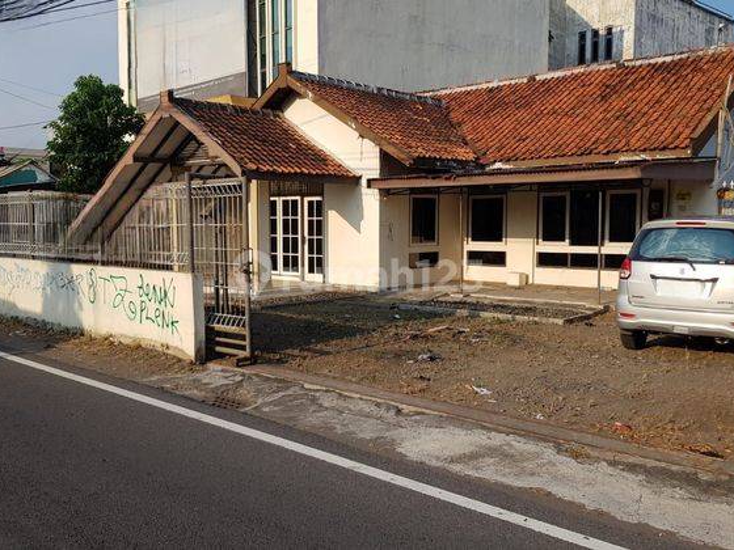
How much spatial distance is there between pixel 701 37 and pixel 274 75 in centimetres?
2877

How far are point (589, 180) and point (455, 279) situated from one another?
5.81m

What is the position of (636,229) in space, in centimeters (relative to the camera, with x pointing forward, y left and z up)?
(1552, -573, 96)

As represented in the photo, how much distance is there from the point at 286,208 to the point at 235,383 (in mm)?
10362

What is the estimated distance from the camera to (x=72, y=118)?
2333cm

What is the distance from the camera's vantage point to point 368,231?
648 inches

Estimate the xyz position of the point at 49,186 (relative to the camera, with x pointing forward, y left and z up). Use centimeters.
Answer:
(3033, 1336, 372)

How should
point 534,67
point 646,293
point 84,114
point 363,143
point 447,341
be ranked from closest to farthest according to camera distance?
point 646,293, point 447,341, point 363,143, point 84,114, point 534,67

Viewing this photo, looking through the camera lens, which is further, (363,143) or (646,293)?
(363,143)

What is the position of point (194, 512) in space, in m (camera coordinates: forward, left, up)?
(4.67, 1.11, -1.54)

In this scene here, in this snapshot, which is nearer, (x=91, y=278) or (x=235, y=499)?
(x=235, y=499)

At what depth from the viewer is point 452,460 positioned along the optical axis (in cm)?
581

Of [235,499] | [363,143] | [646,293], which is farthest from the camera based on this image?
[363,143]

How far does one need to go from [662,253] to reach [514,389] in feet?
8.64

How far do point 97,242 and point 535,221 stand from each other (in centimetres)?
985

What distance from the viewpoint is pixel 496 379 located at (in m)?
8.43

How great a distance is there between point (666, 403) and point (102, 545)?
5472 mm

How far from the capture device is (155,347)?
10026mm

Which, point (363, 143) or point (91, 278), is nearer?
point (91, 278)

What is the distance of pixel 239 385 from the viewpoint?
8.32 meters

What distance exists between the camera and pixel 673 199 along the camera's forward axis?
14.9m

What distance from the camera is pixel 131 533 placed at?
14.3ft

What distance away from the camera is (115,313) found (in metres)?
10.8
